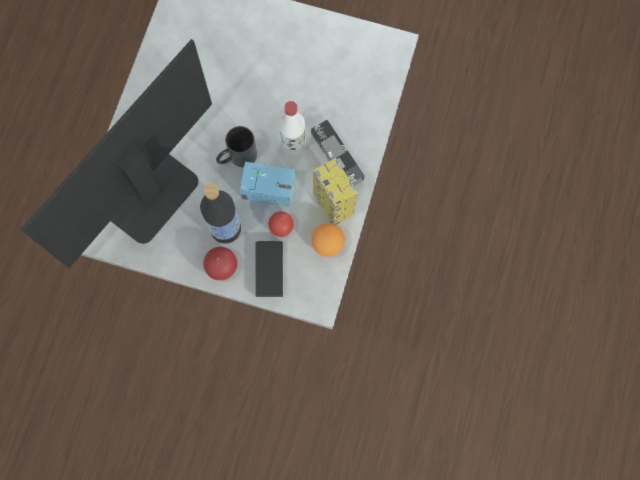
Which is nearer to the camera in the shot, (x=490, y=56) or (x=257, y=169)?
(x=257, y=169)

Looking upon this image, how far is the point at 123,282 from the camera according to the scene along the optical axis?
296.8 cm

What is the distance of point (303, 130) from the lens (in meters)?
2.00

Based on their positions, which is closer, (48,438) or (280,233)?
(280,233)

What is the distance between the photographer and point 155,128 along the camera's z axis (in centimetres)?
186.6

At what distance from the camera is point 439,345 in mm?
2918

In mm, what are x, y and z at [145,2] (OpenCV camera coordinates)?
(-671, -913, 3249)

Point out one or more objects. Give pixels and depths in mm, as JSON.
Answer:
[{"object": "monitor", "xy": [129, 168], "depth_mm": 1814}]

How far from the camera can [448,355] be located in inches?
114.55

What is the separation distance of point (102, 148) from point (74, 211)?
0.544 feet

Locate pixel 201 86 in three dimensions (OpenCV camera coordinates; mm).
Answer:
(-271, -351, 1934)

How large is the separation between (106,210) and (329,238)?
515 millimetres

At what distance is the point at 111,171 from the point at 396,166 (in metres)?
1.47

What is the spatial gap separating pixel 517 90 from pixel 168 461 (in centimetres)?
183.1

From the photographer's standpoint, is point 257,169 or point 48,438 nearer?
point 257,169

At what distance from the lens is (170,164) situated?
2094mm

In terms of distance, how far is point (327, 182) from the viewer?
6.277ft

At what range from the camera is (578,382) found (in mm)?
2888
